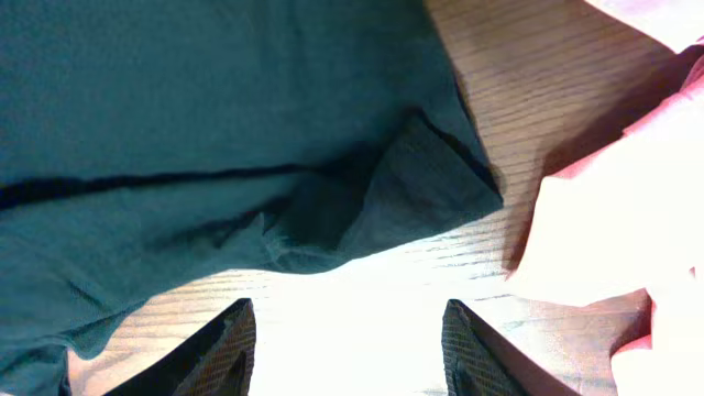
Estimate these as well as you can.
left or right the dark cloth at pixel x=238, y=135: left
the pink garment at pixel x=617, y=238 horizontal side vs hand: right
Fingers up or down in cam image for the dark cloth at pixel x=238, y=135: up
the dark cloth at pixel x=238, y=135 z-depth: 19 cm
